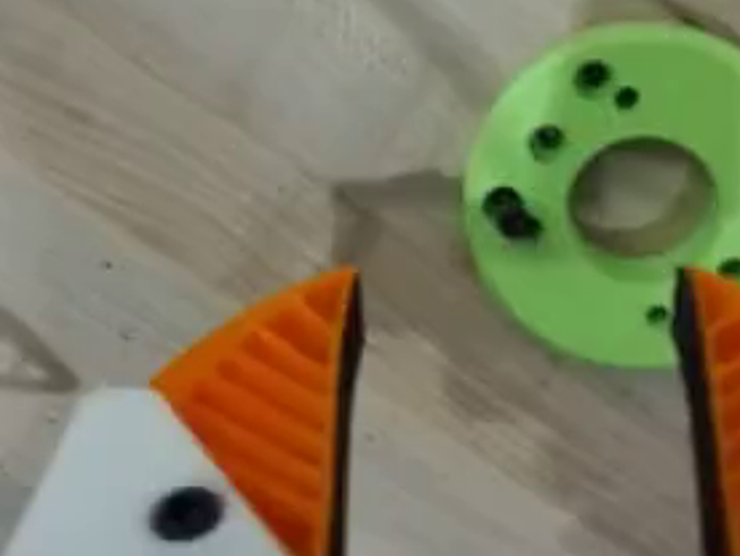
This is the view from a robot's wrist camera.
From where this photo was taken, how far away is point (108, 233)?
Roughly 11.1 inches.

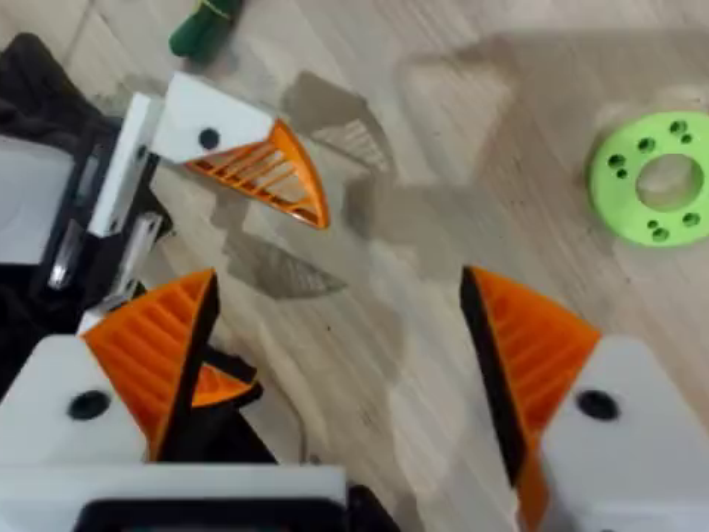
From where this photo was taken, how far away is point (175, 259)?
Roughly 18.9 inches.

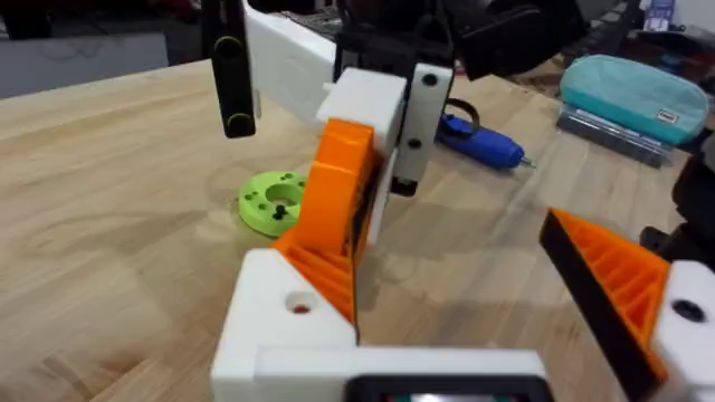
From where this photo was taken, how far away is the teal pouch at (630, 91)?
Roughly 28.2 inches.

